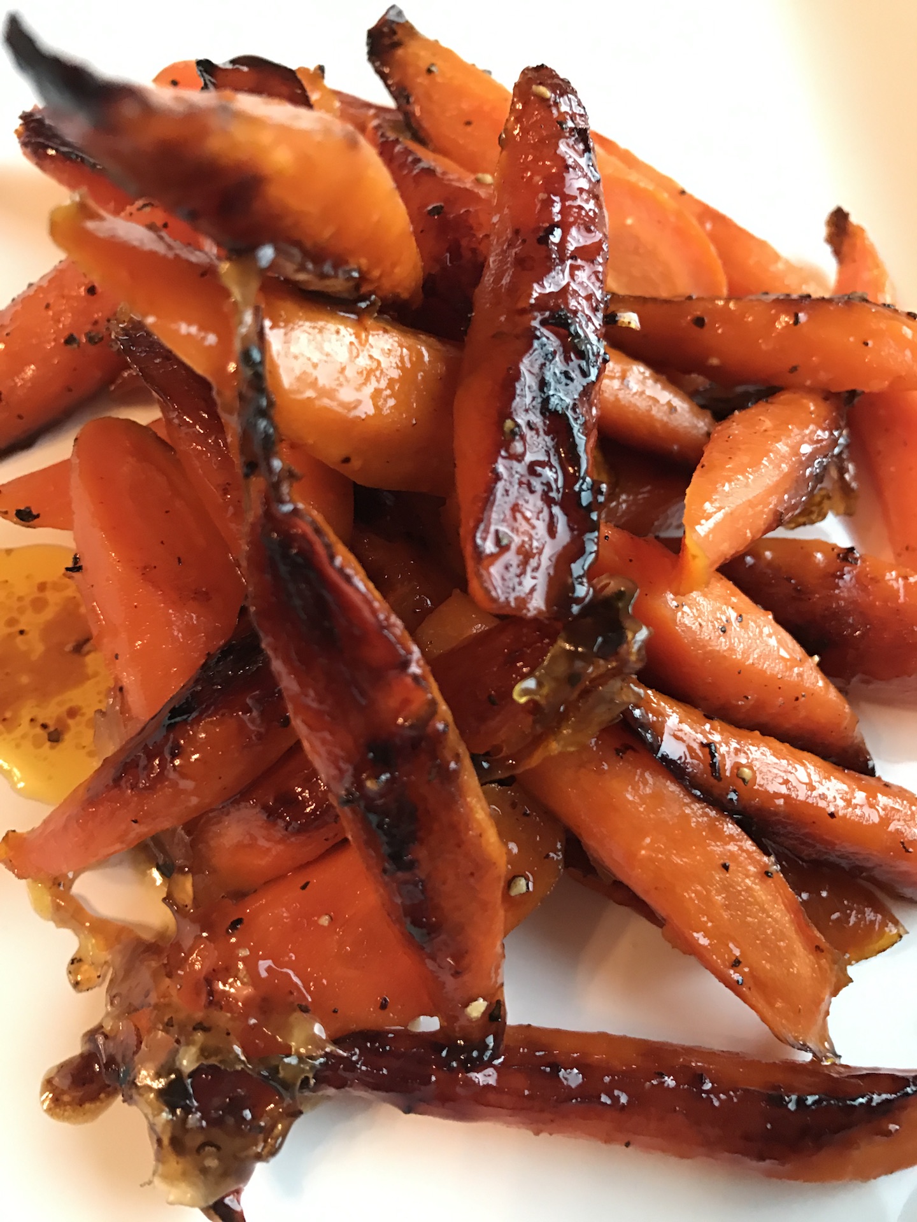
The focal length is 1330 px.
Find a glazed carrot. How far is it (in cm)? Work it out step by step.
Location: (378, 738)
Opposite edges: (246, 382), (495, 1032)
Apparent size = √((495 − 246)² + (1032 − 382)²) = 696 px
Actual size ≈ 8.0 cm
Distance from the camera = focal length × actual size ÷ apparent size = 1330 × 8.0 ÷ 696 = 15.3 cm
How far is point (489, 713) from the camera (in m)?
0.167
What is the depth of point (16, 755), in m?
0.206
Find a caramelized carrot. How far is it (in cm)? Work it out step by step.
Location: (533, 366)
Opposite edges: (523, 615), (553, 72)
Apparent size = √((553 − 523)² + (615 − 72)²) = 544 px
Actual size ≈ 6.8 cm
Distance from the camera = focal length × actual size ÷ apparent size = 1330 × 6.8 ÷ 544 = 16.6 cm
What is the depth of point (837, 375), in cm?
20.8
